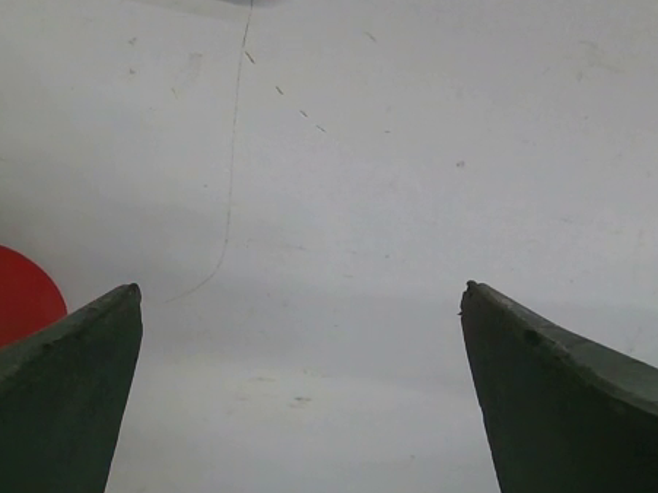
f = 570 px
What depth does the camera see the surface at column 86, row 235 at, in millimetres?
282 mm
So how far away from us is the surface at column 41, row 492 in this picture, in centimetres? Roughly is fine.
9 cm
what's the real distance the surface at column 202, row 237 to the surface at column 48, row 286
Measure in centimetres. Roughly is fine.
8 cm
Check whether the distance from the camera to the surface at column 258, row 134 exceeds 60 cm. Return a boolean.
false
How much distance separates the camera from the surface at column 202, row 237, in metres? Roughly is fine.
0.29 m
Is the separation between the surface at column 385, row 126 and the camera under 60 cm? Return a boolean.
true
